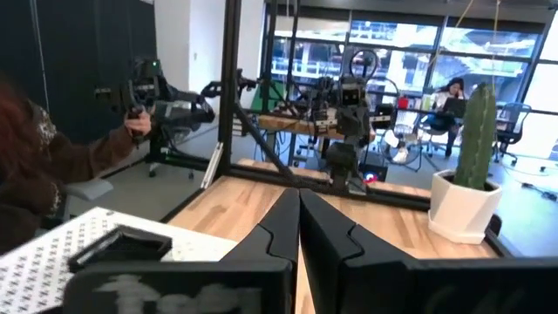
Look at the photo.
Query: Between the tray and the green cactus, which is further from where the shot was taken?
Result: The green cactus.
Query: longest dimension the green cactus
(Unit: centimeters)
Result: ~24 centimetres.
